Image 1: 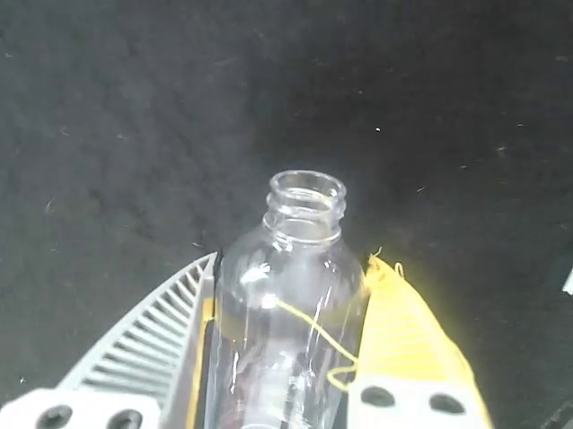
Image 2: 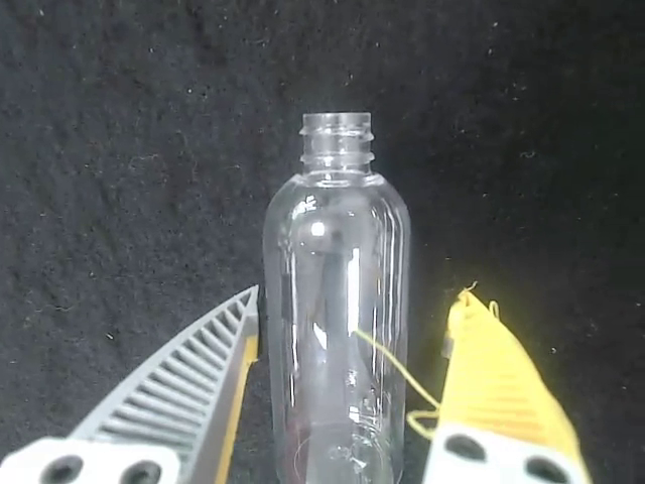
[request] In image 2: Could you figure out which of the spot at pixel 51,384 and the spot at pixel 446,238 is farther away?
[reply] the spot at pixel 51,384
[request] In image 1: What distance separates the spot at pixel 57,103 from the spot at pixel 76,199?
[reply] 4 cm
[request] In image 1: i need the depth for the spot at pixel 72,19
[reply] 14 cm
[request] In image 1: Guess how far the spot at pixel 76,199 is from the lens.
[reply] 17 cm
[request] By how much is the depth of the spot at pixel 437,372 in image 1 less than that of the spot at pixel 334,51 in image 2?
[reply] 5 cm
